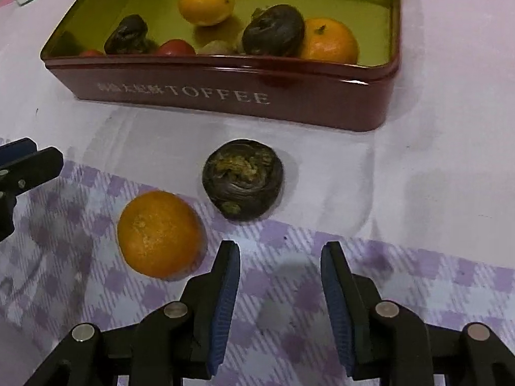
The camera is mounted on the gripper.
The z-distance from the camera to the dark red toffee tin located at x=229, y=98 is 16.4 cm.
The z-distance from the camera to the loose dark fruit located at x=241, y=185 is 13.9 cm.
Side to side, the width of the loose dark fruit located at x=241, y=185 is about 3.8 cm.
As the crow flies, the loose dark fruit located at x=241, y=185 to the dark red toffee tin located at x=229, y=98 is 5.2 cm.
